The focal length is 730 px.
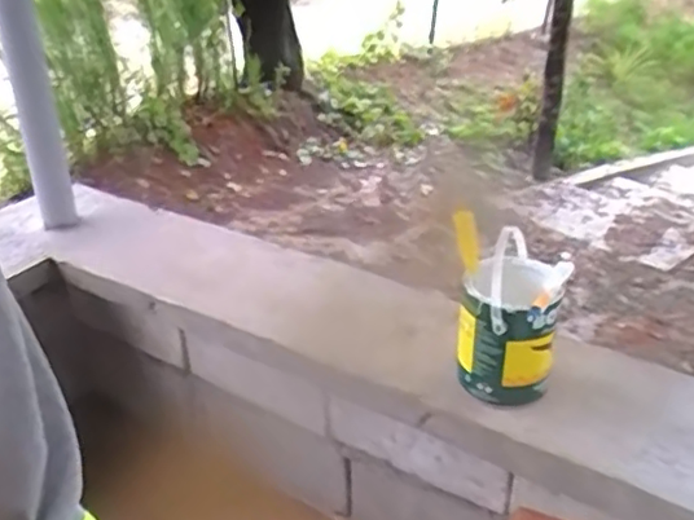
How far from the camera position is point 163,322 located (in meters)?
1.601

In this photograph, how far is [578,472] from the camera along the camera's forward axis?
110.9 centimetres

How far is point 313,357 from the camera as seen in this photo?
4.403 feet

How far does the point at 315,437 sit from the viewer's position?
157.9 cm

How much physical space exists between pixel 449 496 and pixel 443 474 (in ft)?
0.225

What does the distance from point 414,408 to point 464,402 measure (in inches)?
3.32

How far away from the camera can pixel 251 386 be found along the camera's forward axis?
1.533 m

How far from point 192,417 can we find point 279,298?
1.336 feet

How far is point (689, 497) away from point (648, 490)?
0.057 meters

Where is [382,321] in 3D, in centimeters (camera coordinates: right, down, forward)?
(7.0, 12.1, 142.1)

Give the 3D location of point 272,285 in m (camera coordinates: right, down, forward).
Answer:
(-0.156, 0.053, 1.523)

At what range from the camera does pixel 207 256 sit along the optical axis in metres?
1.606

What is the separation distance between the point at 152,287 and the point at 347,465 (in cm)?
56.1

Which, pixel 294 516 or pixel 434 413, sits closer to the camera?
pixel 434 413

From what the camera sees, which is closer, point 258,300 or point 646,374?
point 646,374

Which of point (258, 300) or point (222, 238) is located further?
point (222, 238)

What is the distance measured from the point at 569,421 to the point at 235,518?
76.6 centimetres

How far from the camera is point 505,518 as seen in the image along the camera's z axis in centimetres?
133.9

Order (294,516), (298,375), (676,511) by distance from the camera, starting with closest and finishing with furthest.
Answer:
(676,511) < (298,375) < (294,516)

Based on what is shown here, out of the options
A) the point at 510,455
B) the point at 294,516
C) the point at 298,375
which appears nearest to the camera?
the point at 510,455

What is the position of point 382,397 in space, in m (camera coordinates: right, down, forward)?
(0.063, 0.245, 1.288)

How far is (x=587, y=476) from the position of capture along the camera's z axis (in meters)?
1.101

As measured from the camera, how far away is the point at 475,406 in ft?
4.003
